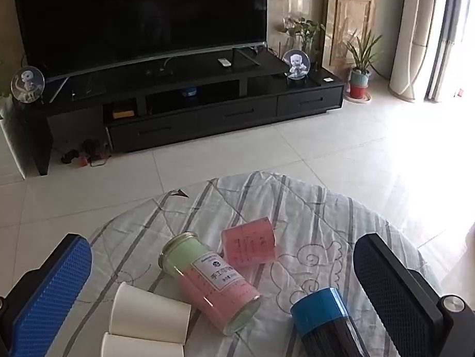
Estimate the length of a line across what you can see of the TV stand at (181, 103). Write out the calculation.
Physical size ≈ 49.5 cm
Opposite edges: (172, 59), (190, 139)
Apparent size = sqrt((190 - 172)^2 + (139 - 59)^2) = 82 px
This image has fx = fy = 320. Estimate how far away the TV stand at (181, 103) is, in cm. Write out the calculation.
Depth = focal length * physical size / apparent size = 320 * 49.5 / 82 = 193.2 cm
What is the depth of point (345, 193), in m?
1.533
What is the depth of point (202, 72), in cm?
177.6
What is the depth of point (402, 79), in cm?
235.4
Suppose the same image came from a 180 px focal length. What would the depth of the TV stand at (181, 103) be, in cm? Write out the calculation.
Depth = focal length * physical size / apparent size = 180 * 49.5 / 82 = 108.7 cm
